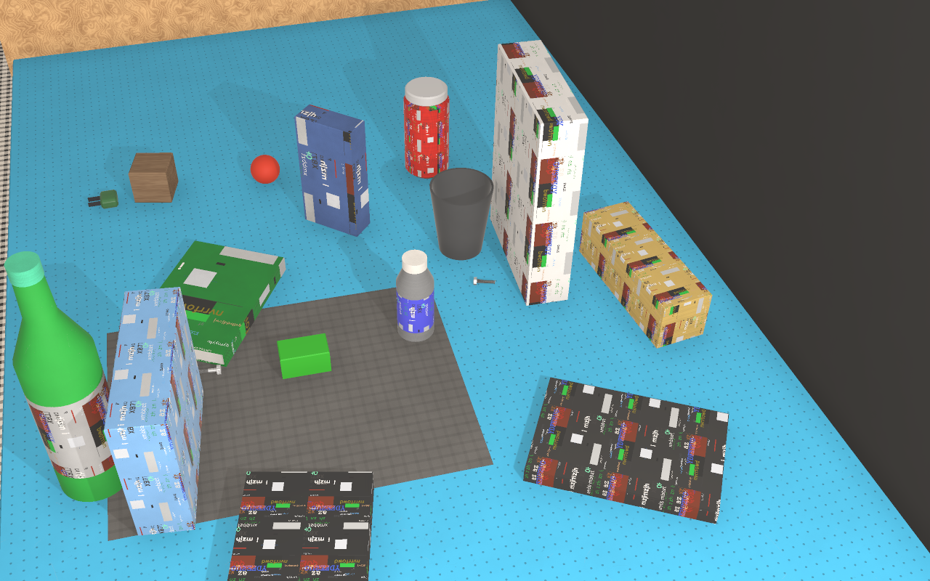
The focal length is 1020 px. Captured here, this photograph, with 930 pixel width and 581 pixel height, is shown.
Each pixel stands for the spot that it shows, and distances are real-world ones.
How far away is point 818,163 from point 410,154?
0.613m

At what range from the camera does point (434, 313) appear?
1.312 meters

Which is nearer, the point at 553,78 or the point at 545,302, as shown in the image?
the point at 553,78

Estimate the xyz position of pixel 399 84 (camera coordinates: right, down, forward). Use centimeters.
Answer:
(-11.1, -35.0, 173.7)

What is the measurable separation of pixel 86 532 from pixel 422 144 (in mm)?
713

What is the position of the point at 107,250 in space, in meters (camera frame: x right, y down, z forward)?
(-0.487, -0.054, 1.394)

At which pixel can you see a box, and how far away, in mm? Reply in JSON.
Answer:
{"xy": [333, 169], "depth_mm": 1366}

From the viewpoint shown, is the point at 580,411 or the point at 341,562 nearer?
the point at 341,562

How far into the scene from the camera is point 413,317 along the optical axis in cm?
124.5

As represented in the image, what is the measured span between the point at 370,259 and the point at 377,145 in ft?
0.911

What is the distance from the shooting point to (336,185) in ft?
4.532

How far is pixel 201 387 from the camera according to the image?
3.904ft

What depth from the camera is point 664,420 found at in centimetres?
115.9

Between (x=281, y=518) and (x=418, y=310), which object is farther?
(x=418, y=310)

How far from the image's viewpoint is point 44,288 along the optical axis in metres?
0.927

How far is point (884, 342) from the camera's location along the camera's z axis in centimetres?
106.2

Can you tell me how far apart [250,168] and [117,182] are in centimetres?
19.4

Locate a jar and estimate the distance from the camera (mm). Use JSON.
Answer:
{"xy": [426, 127], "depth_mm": 1467}

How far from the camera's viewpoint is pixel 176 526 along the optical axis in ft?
3.449
